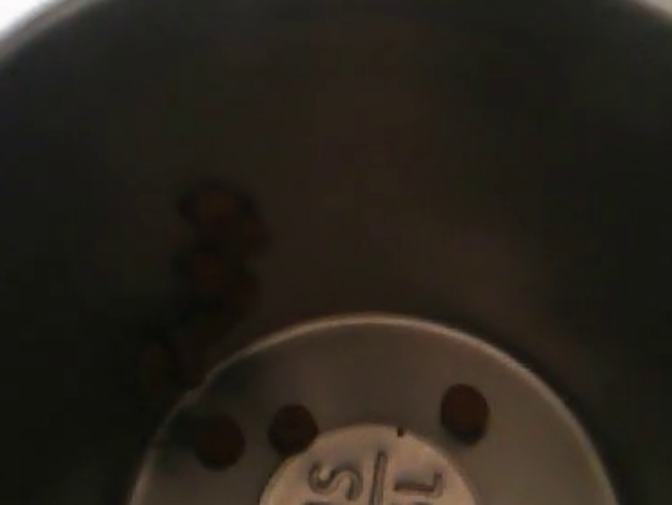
hey which is further back, pixel <29, 115> or pixel <367, 144>
=> pixel <367, 144>
Find the distance between pixel <71, 166> and the camera. Measure in centimetres.
=> approx. 9 centimeters
How much more distant from the viewpoint is pixel <287, 191> than pixel <55, 66>? Measure in centimetres.
=> approx. 3 centimeters
